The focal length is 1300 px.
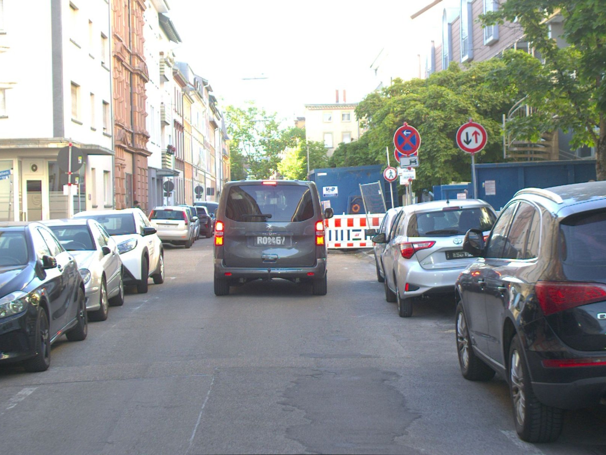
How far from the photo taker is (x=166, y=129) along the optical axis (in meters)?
73.7

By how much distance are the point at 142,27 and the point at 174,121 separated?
17427 millimetres

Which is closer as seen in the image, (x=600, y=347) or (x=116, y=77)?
(x=600, y=347)

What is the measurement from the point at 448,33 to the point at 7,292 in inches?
2726

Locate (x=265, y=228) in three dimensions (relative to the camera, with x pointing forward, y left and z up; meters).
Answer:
(20.40, 0.59, -0.02)

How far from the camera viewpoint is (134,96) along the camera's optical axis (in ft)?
194

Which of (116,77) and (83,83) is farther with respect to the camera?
(116,77)

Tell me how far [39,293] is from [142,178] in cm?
4988

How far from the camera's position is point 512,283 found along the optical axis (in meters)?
9.05

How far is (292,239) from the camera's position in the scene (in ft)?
66.6

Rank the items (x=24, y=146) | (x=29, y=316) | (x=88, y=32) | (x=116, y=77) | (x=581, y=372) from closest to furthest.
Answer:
(x=581, y=372) → (x=29, y=316) → (x=24, y=146) → (x=88, y=32) → (x=116, y=77)

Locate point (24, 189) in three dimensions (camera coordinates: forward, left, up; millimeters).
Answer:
(42284, 9079, 1243)

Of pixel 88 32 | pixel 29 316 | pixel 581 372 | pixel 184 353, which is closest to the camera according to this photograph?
pixel 581 372

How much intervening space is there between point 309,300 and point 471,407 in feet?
33.1

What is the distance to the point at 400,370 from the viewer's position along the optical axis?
12.1 m

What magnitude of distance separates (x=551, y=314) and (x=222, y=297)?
529 inches

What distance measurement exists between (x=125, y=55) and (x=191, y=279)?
29832 millimetres

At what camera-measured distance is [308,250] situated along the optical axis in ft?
67.1

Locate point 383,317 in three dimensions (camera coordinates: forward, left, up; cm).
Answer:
(1762, -109, -121)

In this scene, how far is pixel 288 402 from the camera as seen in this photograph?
10.1m

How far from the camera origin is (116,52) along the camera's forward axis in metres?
53.6

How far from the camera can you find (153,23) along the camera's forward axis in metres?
65.3
